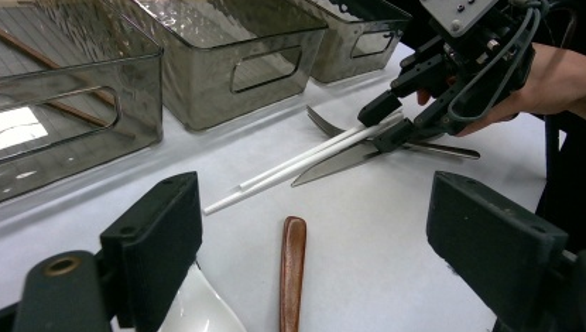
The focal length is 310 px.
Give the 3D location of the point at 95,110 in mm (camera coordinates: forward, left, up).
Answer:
(240, 157, 44)

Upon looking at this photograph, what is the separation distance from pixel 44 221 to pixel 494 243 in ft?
0.71

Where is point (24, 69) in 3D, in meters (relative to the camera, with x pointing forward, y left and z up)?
(0.253, 0.224, 0.080)

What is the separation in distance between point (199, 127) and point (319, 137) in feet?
0.37

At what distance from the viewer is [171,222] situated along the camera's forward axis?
7.5 centimetres

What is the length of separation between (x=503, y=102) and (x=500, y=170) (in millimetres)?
127

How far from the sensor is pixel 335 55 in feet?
1.12

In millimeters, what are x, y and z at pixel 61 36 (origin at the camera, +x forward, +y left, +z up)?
(300, 230, 129)

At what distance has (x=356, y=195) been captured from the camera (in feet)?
0.84

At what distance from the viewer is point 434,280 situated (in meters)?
0.22

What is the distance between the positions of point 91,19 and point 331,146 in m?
0.23

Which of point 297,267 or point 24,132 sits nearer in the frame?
point 297,267

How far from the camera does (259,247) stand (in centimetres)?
19.9

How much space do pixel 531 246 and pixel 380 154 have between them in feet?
0.81

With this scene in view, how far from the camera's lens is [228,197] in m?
0.22

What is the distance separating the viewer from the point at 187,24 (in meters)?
0.38

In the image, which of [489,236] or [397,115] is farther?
[397,115]

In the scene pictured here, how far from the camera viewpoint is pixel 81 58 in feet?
0.93

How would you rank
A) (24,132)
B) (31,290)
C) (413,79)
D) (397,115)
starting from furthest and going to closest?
(397,115) → (413,79) → (24,132) → (31,290)

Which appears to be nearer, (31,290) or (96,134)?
(31,290)

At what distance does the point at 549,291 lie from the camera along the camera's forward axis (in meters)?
0.06

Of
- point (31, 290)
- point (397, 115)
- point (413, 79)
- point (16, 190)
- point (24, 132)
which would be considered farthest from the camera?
point (397, 115)

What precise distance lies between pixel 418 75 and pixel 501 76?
6.8cm
